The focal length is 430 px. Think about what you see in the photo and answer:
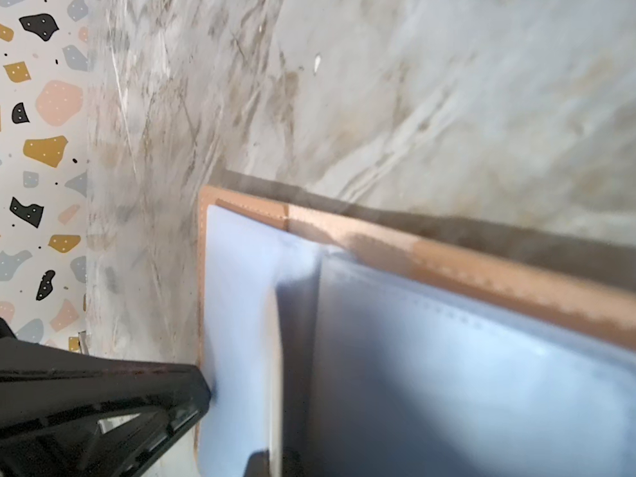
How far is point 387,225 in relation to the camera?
3.54 inches

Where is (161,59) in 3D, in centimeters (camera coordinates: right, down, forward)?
(-8.7, -9.2, 22.8)

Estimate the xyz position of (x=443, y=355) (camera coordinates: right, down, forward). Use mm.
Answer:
(20, 18, 74)

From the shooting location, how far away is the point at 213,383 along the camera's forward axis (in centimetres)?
14.8

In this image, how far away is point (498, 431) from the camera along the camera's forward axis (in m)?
0.066

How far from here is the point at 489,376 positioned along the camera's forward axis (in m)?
0.067

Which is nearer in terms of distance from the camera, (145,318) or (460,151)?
(460,151)

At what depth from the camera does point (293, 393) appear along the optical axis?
0.108 meters

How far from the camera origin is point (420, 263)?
0.080 metres

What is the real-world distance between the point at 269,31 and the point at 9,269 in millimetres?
599

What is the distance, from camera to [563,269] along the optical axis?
63 millimetres

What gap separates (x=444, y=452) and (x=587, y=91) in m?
0.054

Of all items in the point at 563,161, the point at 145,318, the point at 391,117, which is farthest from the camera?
the point at 145,318

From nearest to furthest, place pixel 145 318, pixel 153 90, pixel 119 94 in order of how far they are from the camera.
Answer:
pixel 153 90
pixel 145 318
pixel 119 94

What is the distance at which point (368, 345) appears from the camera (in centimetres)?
8.8

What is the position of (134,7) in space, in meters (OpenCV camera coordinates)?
(-0.126, -0.147, 0.279)

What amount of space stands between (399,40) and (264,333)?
76 mm

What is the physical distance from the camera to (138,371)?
136 millimetres

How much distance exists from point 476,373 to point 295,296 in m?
0.050

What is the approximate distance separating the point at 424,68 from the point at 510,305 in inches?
1.66

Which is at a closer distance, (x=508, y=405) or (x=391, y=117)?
(x=508, y=405)

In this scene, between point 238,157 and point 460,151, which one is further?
point 238,157

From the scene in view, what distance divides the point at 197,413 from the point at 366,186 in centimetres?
9.2
